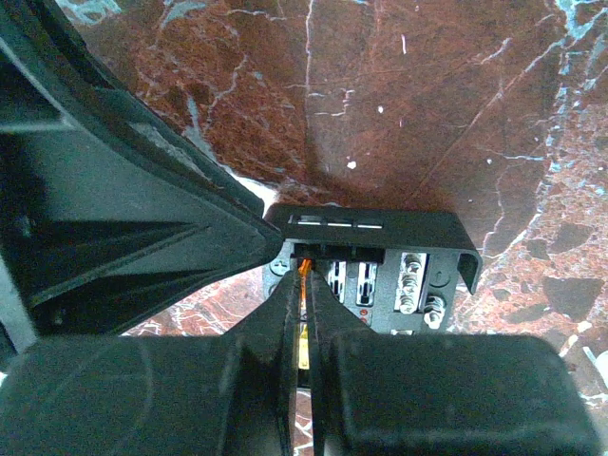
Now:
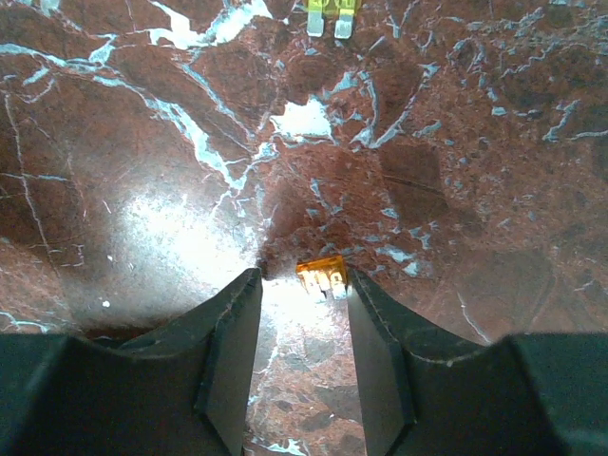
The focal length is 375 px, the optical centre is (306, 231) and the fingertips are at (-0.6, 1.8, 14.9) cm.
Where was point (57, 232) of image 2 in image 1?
[328, 71]
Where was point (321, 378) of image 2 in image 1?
[556, 268]
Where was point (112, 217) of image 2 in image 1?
[405, 58]
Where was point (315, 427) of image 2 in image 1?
[523, 319]
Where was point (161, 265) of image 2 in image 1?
[437, 125]
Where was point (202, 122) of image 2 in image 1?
out of view
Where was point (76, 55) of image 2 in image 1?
out of view
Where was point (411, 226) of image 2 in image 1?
out of view
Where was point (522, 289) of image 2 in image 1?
out of view
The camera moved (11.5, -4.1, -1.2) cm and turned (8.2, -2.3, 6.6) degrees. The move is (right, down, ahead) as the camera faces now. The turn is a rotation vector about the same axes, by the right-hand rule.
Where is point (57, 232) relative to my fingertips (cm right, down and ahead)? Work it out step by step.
Same point in image 1: (328, 71)
Lens distortion: small
Without the rotation = (328, 71) rotated by (-8.2, 2.3, -6.6) degrees = (327, 129)
Disparity in x = 327 − 57 = 270 px
Pixels from centre = 327 − 306 = 21 px
Depth = (focal length × move right − pixels from centre × move ahead) / disparity = (375 × 11.5 − 21 × (-1.2)) / 270 = (4312.5 − (-25.2)) / 270 = 4337.7 / 270 = 16.1 cm
Right of the camera ≈ -10.9 cm
Down from the camera ≈ 0.1 cm
Offset = (right, down, depth) − fingertips = (-10.9, 0.1, 16.1) − (-0.6, 1.8, 14.9) = (-10.3, -1.7, 1.2) cm
Is that point where the fingertips would close? no
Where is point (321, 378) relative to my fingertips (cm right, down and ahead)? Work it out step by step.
Same point in image 1: (556, 268)
Lens distortion: small
Without the rotation = (556, 268) rotated by (-8.2, 2.3, -6.6) degrees = (589, 293)
Disparity in x = 589 − 321 = 268 px
Pixels from centre = 589 − 306 = 283 px
Depth = (focal length × move right − pixels from centre × move ahead) / disparity = (375 × 11.5 − 283 × (-1.2)) / 268 = (4312.5 − (-339.6)) / 268 = 4652.1 / 268 = 17.4 cm
Right of the camera = (x − centre x) × depth / focal length = (321 − 306) × 17.4 / 375 = 0.7 cm
Down from the camera = (y − centre y) × depth / focal length = (378 − 231) × 17.4 / 375 = 6.8 cm
Offset = (right, down, depth) − fingertips = (0.7, 6.8, 17.4) − (-0.6, 1.8, 14.9) = (1.3, 5.0, 2.5) cm
Is that point where the fingertips would close? no
